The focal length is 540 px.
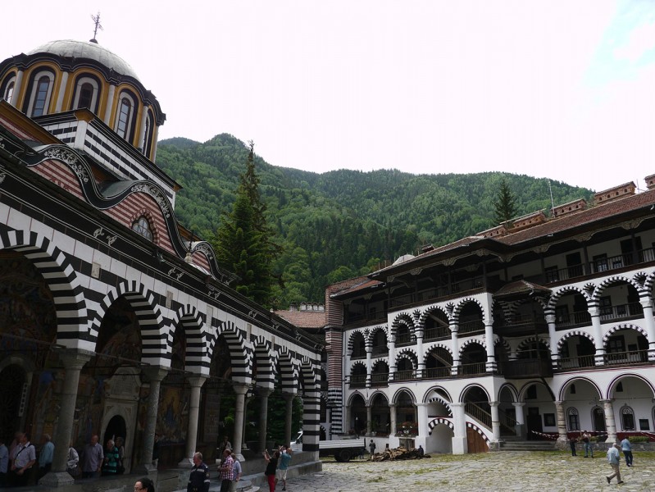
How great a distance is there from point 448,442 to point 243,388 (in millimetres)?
18705

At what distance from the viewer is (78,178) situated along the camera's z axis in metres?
12.6

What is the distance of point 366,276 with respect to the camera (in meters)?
38.4

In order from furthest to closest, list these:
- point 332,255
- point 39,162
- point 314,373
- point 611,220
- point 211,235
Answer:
point 332,255 → point 211,235 → point 611,220 → point 314,373 → point 39,162

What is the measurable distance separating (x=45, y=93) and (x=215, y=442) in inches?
513

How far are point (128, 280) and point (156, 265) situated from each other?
1.04 metres

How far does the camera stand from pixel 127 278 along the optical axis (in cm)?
1043

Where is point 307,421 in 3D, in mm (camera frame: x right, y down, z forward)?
(-759, 6752, 20766)

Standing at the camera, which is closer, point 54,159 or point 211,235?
point 54,159

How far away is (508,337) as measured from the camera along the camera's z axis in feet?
96.4

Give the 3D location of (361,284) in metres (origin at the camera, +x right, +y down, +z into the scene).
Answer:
(2.58, 2.86, 40.41)

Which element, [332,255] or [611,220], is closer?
[611,220]

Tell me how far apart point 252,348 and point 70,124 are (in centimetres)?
870

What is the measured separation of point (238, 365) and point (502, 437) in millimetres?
17275

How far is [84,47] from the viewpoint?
738 inches

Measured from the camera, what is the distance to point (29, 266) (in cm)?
1009

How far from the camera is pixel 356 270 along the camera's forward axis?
70.1 metres

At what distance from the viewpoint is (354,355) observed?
39094mm

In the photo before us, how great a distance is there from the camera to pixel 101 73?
18328mm

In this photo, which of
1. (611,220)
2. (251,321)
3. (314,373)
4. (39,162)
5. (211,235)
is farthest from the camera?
(211,235)

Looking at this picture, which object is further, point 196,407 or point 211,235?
point 211,235

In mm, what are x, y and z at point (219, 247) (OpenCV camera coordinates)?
(-5893, 67, 29312)

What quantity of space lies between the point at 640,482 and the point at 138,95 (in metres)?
19.6
